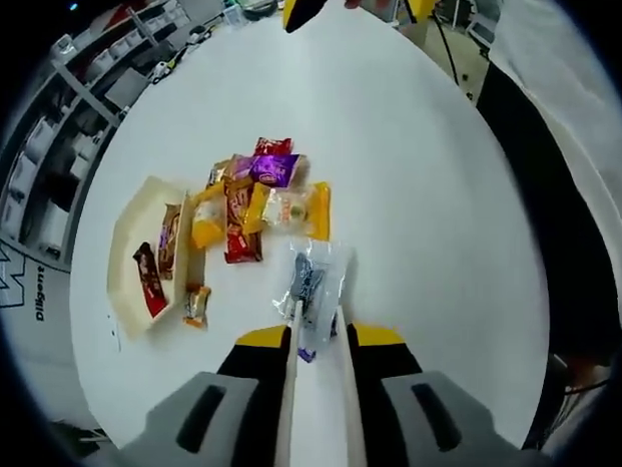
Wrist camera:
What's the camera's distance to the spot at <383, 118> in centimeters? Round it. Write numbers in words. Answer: Twenty centimetres.
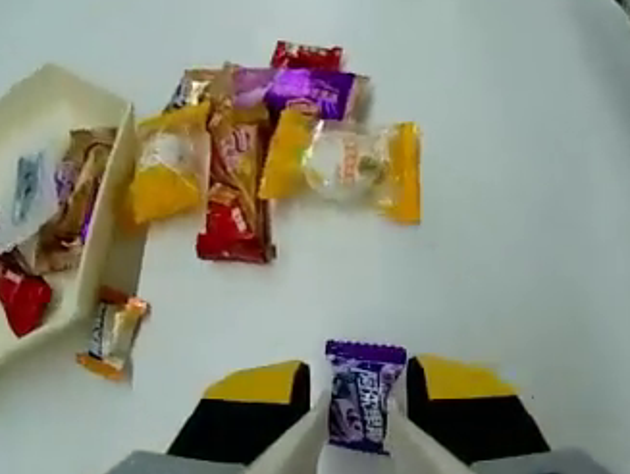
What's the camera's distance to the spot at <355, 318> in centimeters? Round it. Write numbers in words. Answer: Seventeen centimetres.
